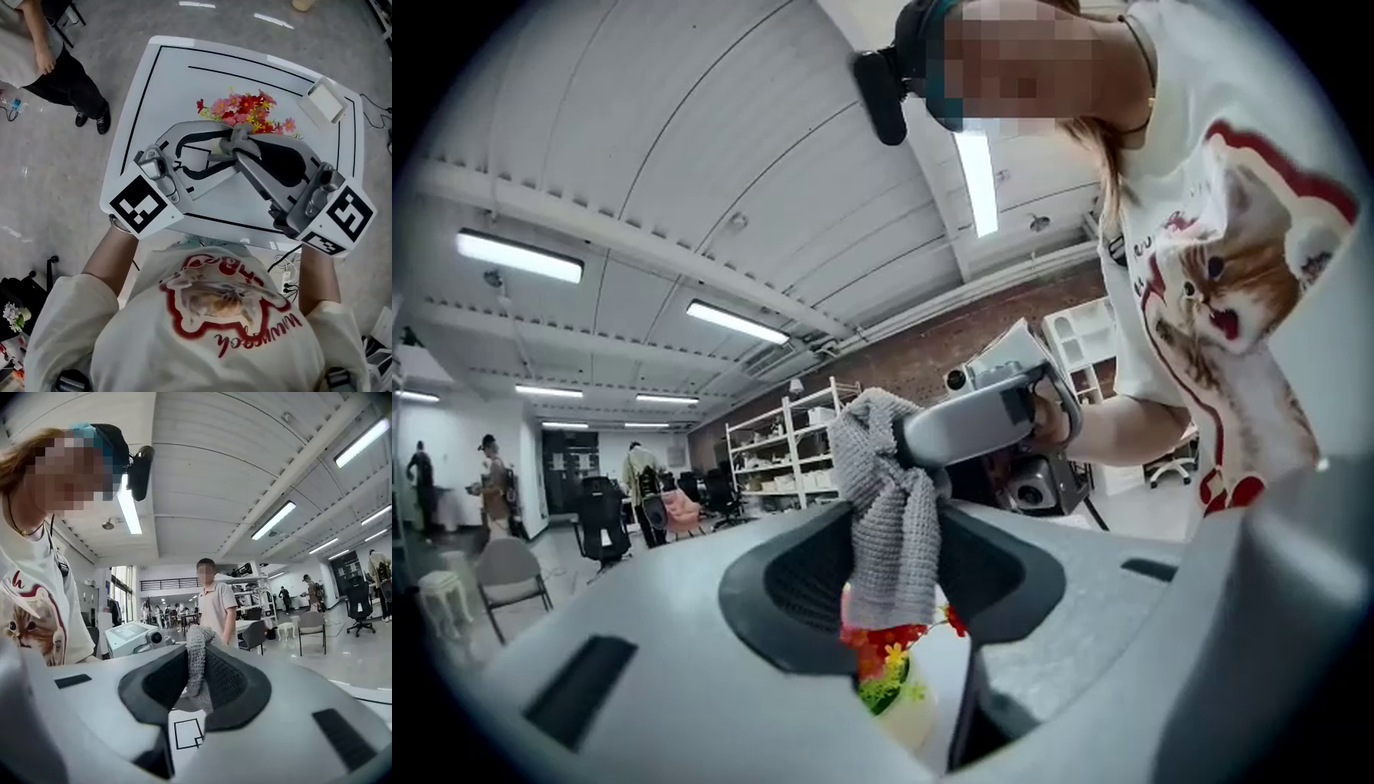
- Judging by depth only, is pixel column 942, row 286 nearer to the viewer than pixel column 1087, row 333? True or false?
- False.
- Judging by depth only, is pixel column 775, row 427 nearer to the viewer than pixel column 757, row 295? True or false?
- False.
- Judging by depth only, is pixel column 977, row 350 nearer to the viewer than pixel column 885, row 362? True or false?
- True.
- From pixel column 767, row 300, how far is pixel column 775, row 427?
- ~2.36 meters.
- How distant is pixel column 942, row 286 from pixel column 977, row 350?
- ~1.05 meters.
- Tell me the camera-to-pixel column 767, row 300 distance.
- ~2.29 meters.
